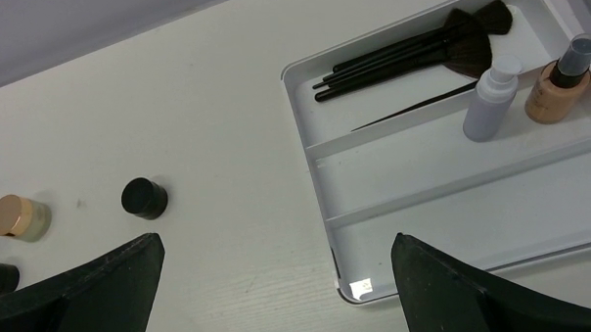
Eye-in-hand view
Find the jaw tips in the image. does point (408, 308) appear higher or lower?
Lower.
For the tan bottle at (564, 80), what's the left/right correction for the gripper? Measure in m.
right by 0.232
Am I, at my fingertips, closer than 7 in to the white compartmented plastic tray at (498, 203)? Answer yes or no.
No.
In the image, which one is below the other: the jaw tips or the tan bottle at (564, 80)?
The jaw tips.
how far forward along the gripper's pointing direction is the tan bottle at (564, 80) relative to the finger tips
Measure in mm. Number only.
186
